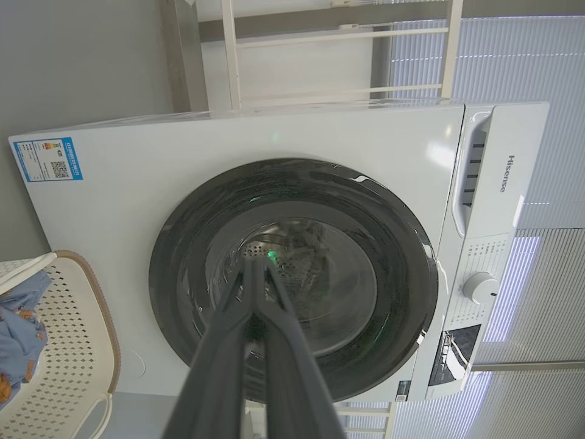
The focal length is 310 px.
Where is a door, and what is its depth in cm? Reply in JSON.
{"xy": [397, 267], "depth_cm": 45.3}
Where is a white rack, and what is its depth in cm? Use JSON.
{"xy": [344, 38], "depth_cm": 89.1}
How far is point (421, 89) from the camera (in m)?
0.936
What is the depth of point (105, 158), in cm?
44.8
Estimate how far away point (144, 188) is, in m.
0.461
